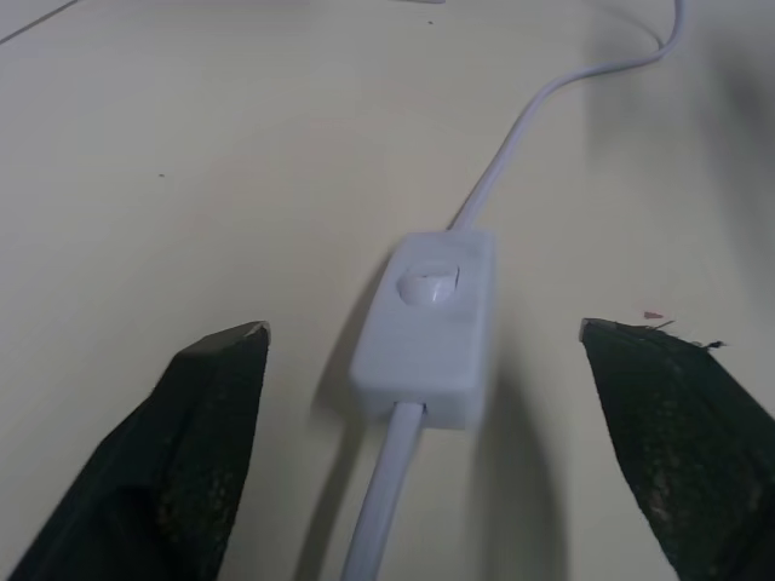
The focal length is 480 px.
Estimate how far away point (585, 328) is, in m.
0.100
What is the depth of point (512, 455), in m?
0.110
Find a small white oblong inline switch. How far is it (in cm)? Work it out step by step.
Position in the image: (429, 283)
Edge pixels: (397, 283), (457, 283)
Size in the image = 457 - 397 = 60 px
Physical size ≈ 1.3 cm
Depth = focal length * physical size / size in the image = 480 * 1.3 / 60 = 10.4 cm
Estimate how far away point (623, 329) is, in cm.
8.9
